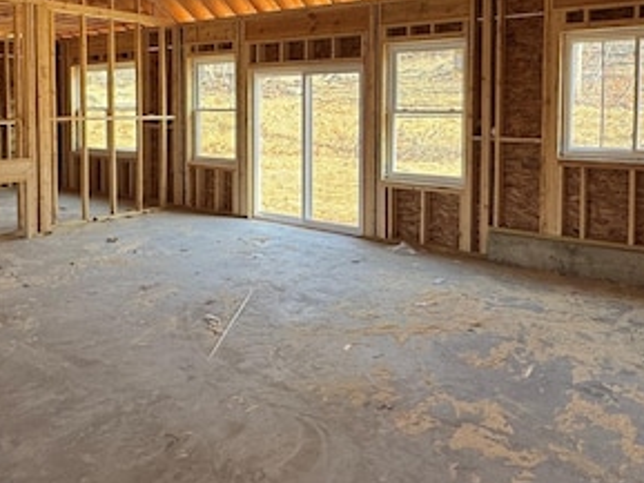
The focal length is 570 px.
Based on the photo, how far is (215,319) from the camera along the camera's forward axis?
4.73 metres

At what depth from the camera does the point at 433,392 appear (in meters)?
3.58

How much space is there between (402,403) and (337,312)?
150cm

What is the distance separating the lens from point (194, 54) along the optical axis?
888 centimetres

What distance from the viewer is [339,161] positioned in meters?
7.68

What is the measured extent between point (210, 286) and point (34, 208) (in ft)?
11.6

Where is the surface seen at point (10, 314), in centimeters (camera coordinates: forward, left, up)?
(485, 249, -53)

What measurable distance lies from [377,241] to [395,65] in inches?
87.5

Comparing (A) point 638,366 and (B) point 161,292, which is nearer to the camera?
(A) point 638,366

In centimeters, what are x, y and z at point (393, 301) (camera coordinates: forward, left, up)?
(514, -62, -46)

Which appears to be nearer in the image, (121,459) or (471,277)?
(121,459)

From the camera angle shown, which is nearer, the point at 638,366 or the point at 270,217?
the point at 638,366

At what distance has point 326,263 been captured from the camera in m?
6.32

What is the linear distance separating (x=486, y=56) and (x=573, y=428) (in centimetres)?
419

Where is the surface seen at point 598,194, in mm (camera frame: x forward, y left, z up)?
(5775, -2807, 515)

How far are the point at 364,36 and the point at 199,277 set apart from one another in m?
3.58

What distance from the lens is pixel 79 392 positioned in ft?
11.8

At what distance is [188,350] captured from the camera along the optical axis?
4150 mm

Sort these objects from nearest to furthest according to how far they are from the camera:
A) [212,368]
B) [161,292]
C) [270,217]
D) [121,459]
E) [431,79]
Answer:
1. [121,459]
2. [212,368]
3. [161,292]
4. [431,79]
5. [270,217]

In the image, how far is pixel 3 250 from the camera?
6931mm

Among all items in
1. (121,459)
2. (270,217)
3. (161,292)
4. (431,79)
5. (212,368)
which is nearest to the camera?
(121,459)

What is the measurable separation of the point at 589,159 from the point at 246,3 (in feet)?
16.5

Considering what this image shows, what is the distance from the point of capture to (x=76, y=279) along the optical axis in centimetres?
579
